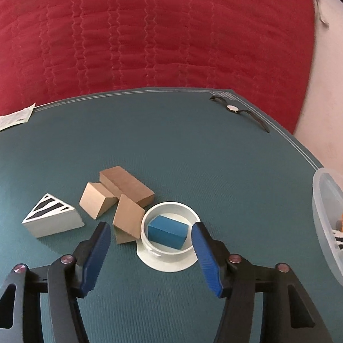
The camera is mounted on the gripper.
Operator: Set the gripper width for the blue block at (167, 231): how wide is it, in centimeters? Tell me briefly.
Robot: Width-wise, the blue block at (167, 231) comes in at 3.2 cm.
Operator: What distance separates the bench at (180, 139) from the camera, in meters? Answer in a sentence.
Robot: Measured from the camera, the bench at (180, 139) is 0.266 m away.
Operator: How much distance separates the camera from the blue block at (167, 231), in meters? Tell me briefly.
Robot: The blue block at (167, 231) sits 0.130 m from the camera.
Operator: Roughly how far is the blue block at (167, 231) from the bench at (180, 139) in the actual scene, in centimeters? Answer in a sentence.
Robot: The segment joining the blue block at (167, 231) and the bench at (180, 139) has a length of 17.4 cm.
